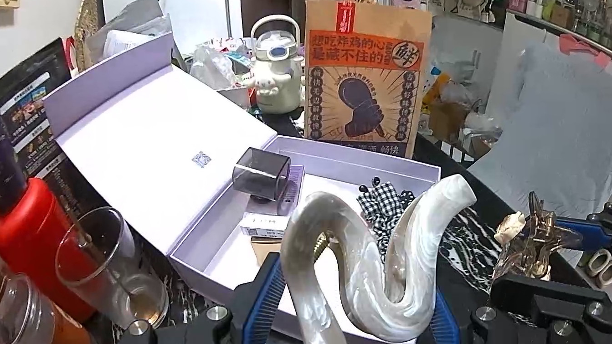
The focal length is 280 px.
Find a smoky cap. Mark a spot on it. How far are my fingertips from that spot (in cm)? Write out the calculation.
Where the fingertips would meet: pixel (348, 258), depth ≈ 13.1 cm
Smoky cap: pixel (263, 178), depth ≈ 23.8 cm
Forward = object depth - fingertip depth = 23.8 - 13.1 = 10.7 cm
Right of the fingertips ≈ -7.4 cm
Down from the fingertips ≈ -4.1 cm
Distance = sqrt(forward^2 + right^2 + down^2) = sqrt(10.7^2 + (-7.4)^2 + (-4.1)^2) = 13.6 cm
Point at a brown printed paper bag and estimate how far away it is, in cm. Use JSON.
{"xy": [366, 87], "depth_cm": 33.2}
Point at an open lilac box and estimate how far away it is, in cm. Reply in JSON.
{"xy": [423, 169], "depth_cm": 33.3}
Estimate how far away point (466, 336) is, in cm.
6.8
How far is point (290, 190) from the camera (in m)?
0.27
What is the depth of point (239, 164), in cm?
23.9
